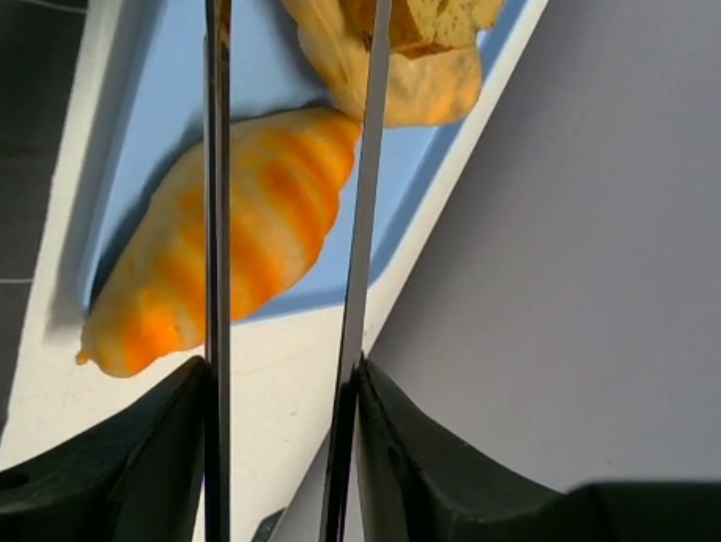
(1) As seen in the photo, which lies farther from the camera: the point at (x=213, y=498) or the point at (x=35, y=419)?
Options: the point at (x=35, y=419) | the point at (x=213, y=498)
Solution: the point at (x=35, y=419)
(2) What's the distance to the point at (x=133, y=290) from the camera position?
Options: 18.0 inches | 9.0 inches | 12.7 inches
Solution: 9.0 inches
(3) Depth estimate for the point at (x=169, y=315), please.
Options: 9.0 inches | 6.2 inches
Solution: 9.0 inches
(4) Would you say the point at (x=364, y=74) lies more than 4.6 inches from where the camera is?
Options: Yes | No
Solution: Yes
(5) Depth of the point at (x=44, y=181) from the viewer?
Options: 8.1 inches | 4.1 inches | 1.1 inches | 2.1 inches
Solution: 8.1 inches
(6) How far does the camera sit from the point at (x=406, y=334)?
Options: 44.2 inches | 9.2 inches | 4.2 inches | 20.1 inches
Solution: 20.1 inches
